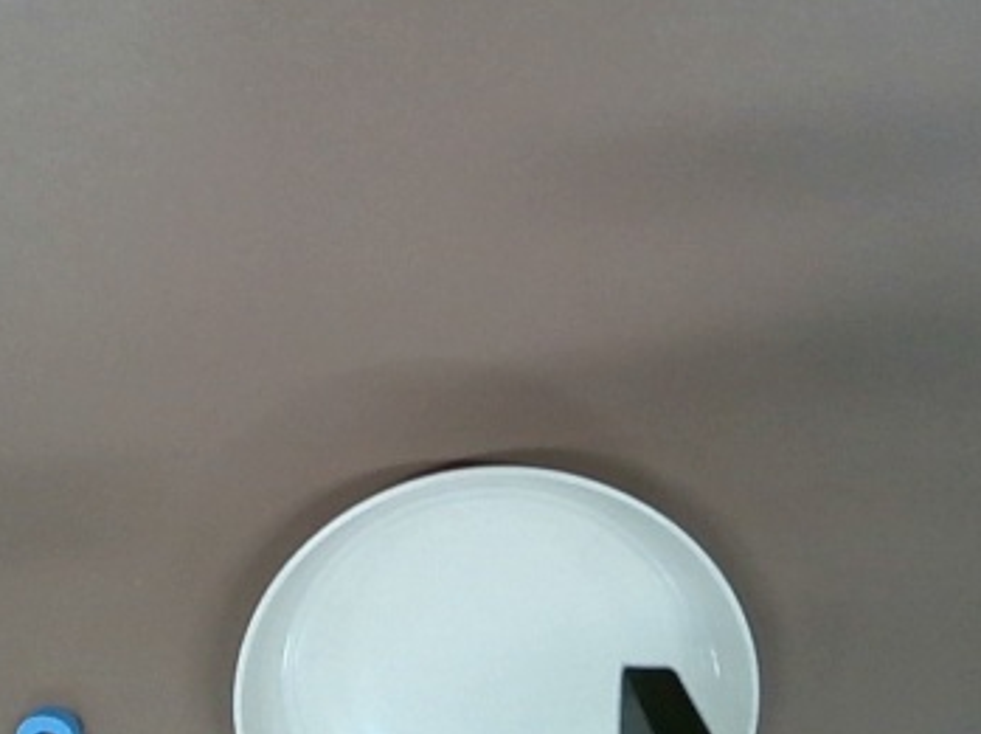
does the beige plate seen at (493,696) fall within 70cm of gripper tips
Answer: Yes
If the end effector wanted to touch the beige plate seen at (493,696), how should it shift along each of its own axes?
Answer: 5.8cm to the right, 12.9cm down and 25.2cm forward
